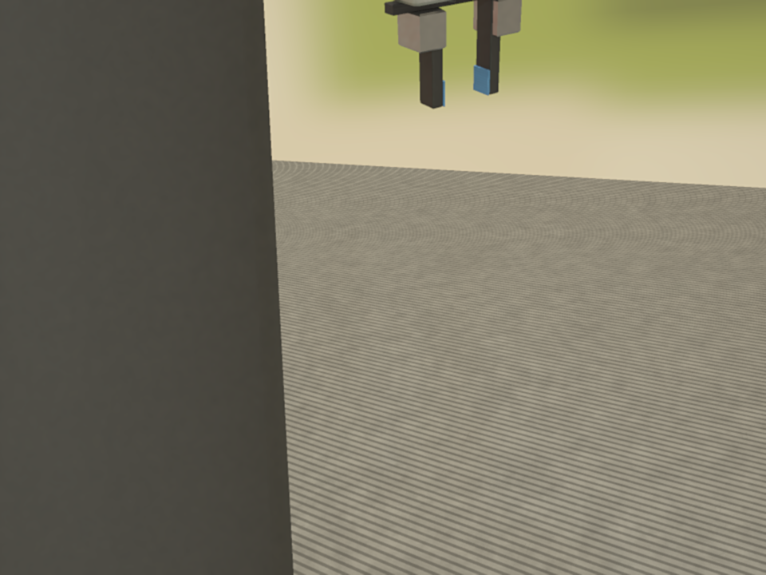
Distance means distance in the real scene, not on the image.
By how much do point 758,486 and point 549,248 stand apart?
1775mm

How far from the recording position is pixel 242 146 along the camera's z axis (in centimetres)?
10.8

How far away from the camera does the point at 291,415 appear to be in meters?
2.178

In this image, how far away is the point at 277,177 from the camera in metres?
5.293

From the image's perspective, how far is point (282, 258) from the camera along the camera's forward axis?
3564 mm

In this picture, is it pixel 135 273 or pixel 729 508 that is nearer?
pixel 135 273

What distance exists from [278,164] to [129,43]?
5792 mm

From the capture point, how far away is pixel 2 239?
9.3 cm

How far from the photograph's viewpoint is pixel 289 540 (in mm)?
131

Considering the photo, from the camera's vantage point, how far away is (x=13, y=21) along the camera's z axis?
0.089m

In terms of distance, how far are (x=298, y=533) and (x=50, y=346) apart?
5.562ft

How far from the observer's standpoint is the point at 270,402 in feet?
0.393

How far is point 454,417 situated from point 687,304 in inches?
43.61

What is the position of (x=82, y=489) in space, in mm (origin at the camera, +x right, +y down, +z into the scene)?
(-41, 27, 98)

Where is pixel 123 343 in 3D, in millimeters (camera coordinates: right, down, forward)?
(-35, 8, 98)

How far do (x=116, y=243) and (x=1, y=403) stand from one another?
2.6 cm

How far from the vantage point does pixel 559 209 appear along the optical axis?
3910 millimetres

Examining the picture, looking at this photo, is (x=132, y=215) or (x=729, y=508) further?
(x=729, y=508)

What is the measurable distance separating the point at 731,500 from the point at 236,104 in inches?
71.89

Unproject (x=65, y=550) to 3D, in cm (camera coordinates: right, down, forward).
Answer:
(-4.3, 3.6, 10.0)
